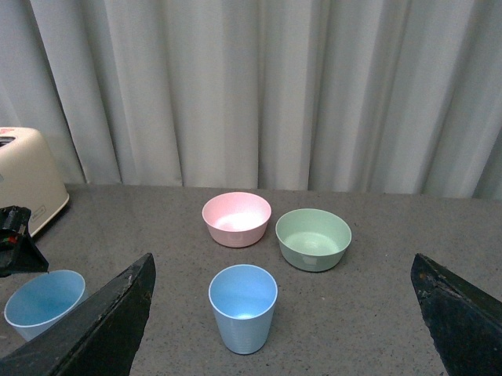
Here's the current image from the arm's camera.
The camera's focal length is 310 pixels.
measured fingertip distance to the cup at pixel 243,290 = 31.7cm
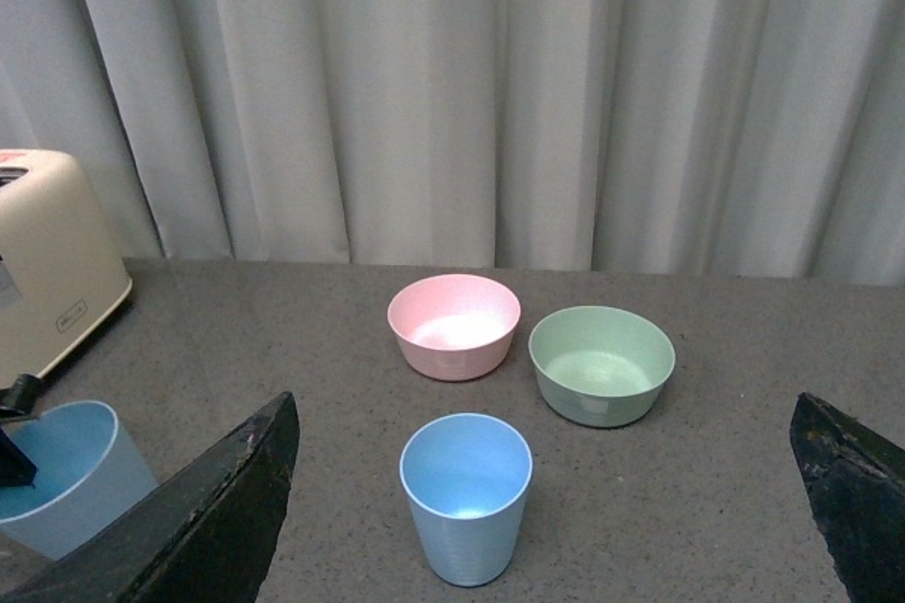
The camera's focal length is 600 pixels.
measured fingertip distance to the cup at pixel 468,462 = 31.6cm
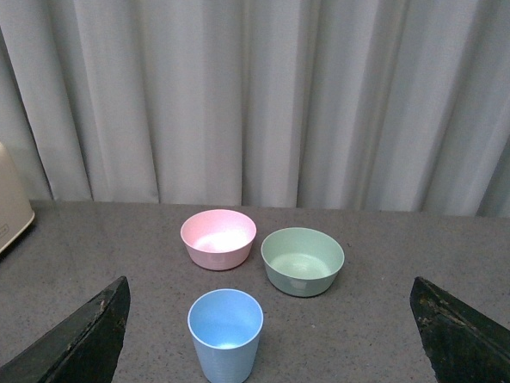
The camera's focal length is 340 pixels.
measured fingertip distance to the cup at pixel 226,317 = 31.7cm
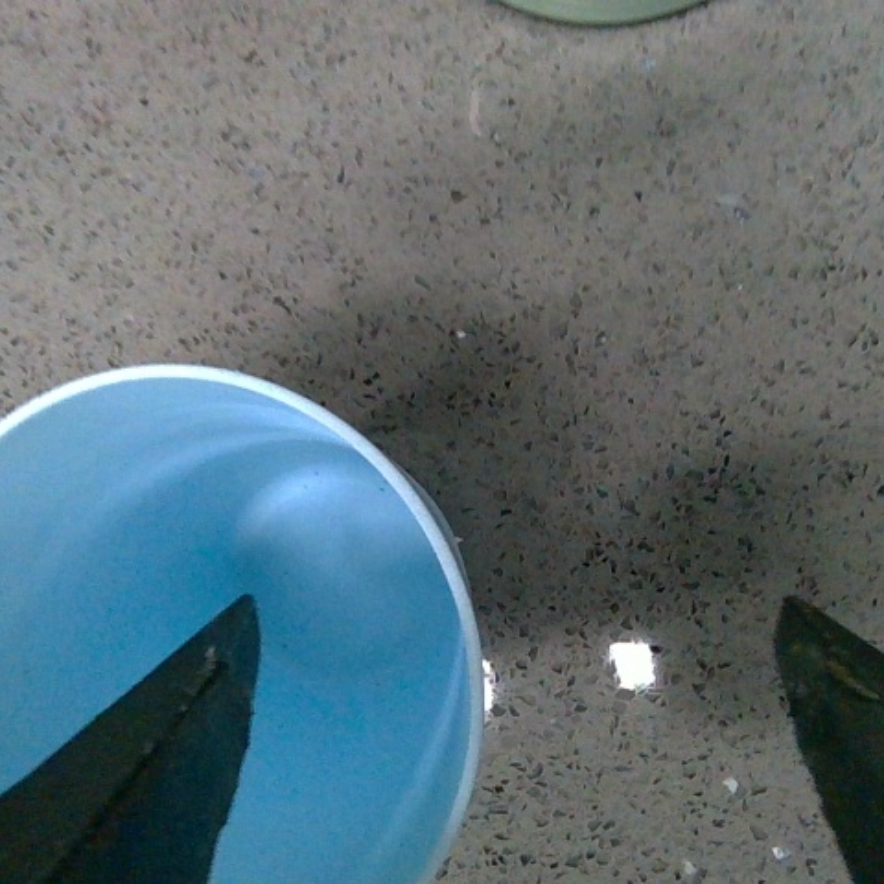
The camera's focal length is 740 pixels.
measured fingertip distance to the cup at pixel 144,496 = 6.7cm
